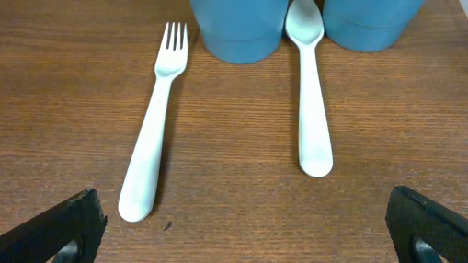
Question: The spoon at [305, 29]: lateral and vertical shift needed to align the TCP in centimetres?
Answer: right by 5.0, up by 1.2

Question: How far is the spoon in front of your fingers, counting only the gripper's forward direction in centimetres? Digits only.
Answer: 18.4

Question: How deep is the fork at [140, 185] relative to the fingertips, in the gripper's pointing direction in centimetres? Digits only.
Answer: 7.5

Question: Compute the lateral displacement of the fork from the center of the fingertips. In centimetres, please.
Answer: left by 6.8

